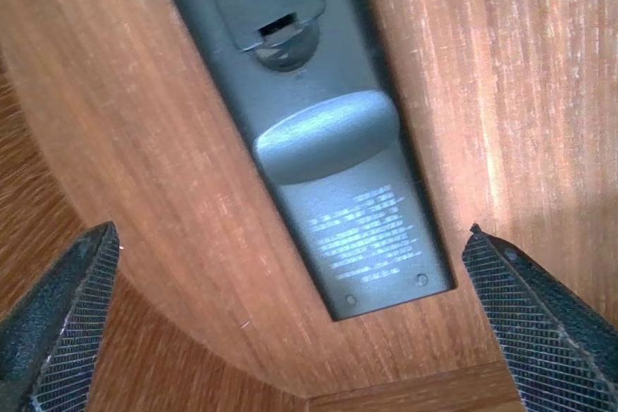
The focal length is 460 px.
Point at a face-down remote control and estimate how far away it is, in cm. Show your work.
Pixel: (340, 171)
Edge pixels: (258, 168), (394, 100)
Size in pixels = √((394 - 258)² + (168 - 100)²) = 152 px
True size ≈ 4.7 cm
Depth = focal length × true size / size in pixels = 460 × 4.7 / 152 = 14.2 cm
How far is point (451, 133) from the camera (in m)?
0.159
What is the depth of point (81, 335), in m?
0.088
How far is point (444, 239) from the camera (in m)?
0.182
